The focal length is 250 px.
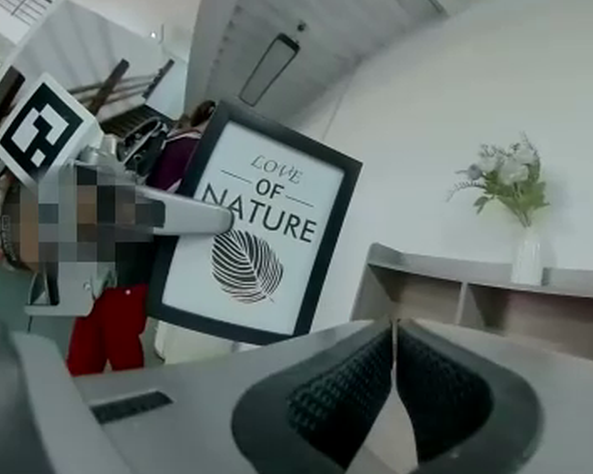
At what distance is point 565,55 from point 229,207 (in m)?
0.60

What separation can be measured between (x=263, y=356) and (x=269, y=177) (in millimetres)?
173

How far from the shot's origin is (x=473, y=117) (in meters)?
0.36

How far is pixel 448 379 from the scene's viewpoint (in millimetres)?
68

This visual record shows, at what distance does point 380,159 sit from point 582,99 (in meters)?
0.45

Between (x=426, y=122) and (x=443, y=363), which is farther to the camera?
(x=426, y=122)

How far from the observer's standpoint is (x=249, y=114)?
0.22 m

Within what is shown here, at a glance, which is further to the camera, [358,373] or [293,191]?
[293,191]

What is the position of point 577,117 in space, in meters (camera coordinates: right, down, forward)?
(0.408, -0.170, 0.192)

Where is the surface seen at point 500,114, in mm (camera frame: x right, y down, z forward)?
(353, -217, 314)

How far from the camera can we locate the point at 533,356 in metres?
0.05

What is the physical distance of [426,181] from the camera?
0.42 meters

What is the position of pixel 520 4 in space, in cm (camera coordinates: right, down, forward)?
(51.8, -59.6, 29.4)

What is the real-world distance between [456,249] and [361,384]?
333mm

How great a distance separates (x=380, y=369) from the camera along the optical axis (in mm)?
99

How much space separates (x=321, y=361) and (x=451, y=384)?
0.04 meters

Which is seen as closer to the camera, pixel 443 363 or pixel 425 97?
pixel 443 363

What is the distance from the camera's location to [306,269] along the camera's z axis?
9.82 inches

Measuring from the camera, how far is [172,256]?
0.743ft

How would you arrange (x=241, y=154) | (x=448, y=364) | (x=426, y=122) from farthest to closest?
1. (x=426, y=122)
2. (x=241, y=154)
3. (x=448, y=364)

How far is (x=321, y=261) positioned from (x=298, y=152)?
0.11 metres

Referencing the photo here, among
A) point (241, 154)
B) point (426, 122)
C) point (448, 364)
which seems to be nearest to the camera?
point (448, 364)

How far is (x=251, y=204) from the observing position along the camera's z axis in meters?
0.23
